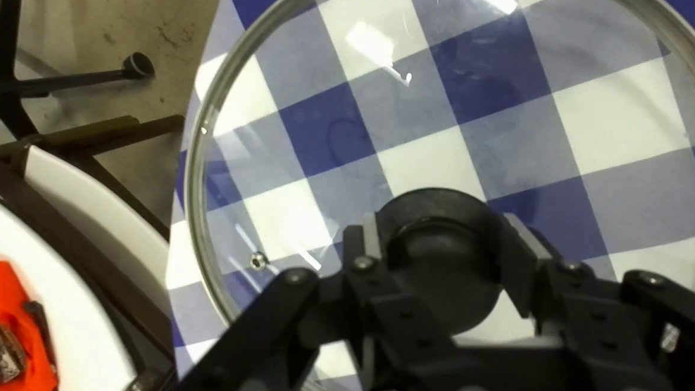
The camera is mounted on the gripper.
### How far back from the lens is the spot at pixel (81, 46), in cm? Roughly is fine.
119 centimeters

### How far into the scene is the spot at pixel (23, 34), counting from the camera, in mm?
1241 millimeters

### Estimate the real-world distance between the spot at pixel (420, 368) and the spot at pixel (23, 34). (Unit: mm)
1554 millimeters

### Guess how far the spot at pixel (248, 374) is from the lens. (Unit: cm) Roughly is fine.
9 centimeters

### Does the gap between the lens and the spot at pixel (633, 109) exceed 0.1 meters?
yes

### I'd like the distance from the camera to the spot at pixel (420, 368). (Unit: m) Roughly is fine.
0.08 meters

